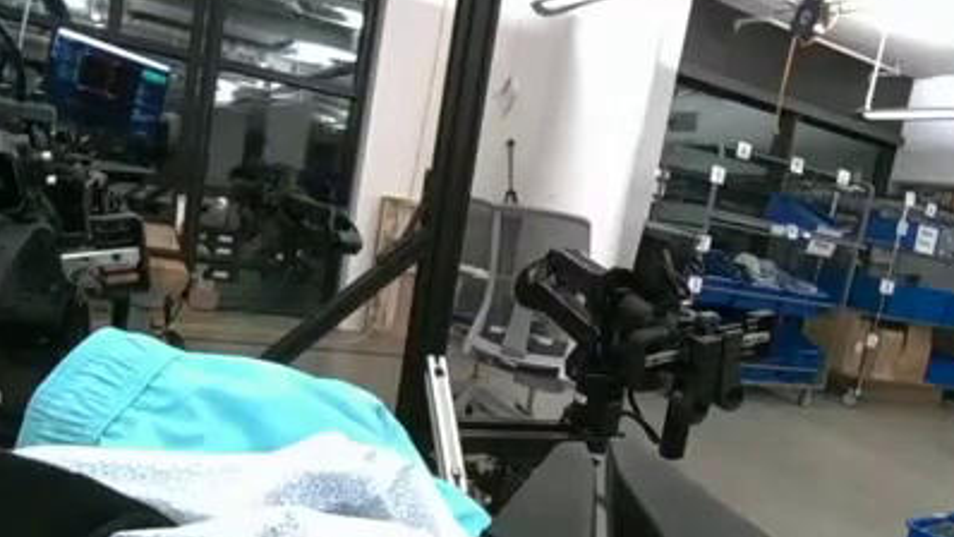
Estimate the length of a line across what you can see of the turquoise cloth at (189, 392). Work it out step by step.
Real span ≈ 20.3 cm
Endpoints: (41, 386), (376, 400)
Span in the image = √((376 - 41)² + (400 - 386)²) = 335 px
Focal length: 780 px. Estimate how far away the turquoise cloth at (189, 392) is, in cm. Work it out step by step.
Distance from the camera = focal length · real span / span in the image = 780 · 20.3 / 335 = 47.3 cm
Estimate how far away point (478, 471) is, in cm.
88.0
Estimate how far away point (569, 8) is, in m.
4.752
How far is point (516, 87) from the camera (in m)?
5.095
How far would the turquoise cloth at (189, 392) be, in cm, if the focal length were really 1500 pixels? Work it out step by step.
Distance from the camera = focal length · real span / span in the image = 1500 · 20.3 / 335 = 90.9 cm
